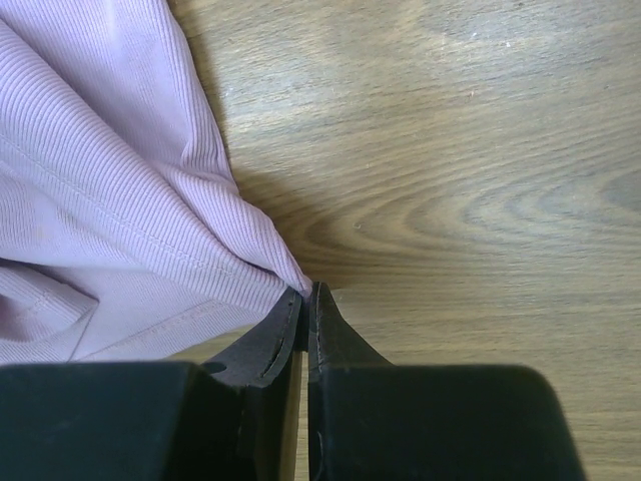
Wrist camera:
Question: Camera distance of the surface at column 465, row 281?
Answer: Around 6.2 in.

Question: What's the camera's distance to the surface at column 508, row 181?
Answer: 5.5 in or so.

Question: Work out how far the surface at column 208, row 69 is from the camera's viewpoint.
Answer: 5.9 in from the camera.

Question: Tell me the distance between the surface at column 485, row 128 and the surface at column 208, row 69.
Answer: I get 4.1 in.

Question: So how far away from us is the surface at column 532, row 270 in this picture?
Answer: 5.9 in or so.

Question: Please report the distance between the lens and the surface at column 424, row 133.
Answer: Close to 5.6 in.

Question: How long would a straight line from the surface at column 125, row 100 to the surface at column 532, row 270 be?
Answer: About 6.6 in.

